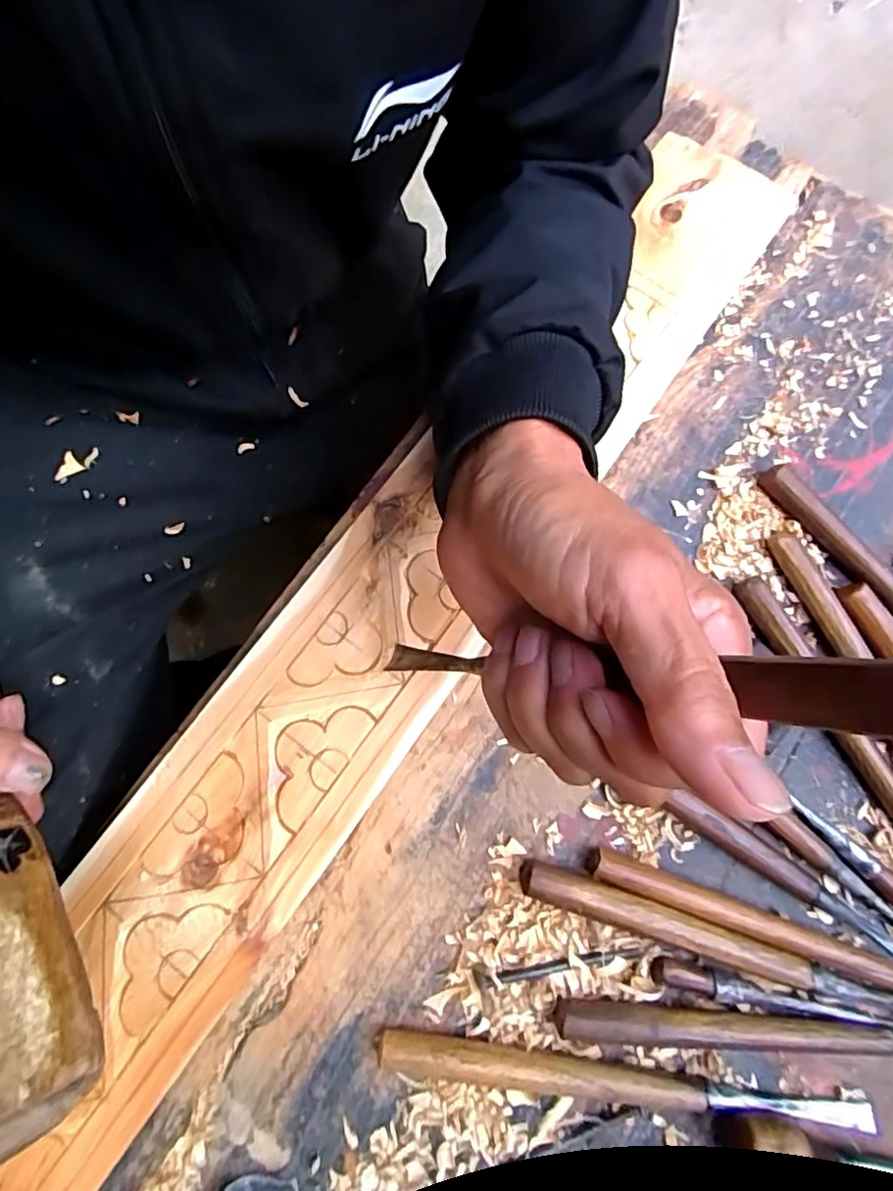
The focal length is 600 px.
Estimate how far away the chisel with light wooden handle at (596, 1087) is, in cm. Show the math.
Endpoints: (378, 1050), (874, 1113)
True size ≈ 24.4 cm
Apparent size = sqrt((874 - 378)^2 + (1113 - 1050)^2) = 500 px
Depth = focal length * true size / apparent size = 600 * 24.4 / 500 = 29.3 cm
